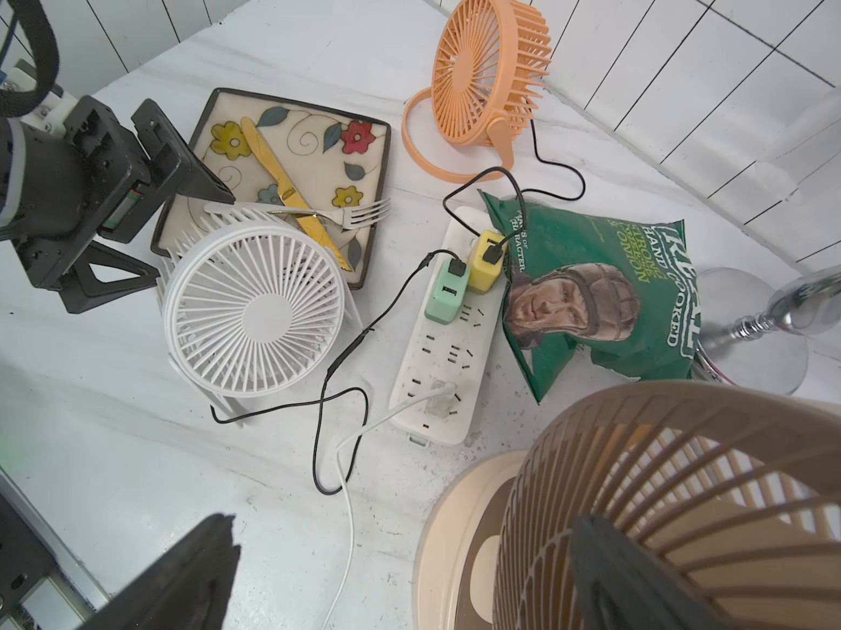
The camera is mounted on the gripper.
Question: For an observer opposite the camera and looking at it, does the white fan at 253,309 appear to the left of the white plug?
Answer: no

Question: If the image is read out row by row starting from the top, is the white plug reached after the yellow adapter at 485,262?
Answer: yes

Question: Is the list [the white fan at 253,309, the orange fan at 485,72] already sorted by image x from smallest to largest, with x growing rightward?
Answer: yes

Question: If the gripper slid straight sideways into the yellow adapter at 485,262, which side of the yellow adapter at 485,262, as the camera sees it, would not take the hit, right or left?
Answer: right

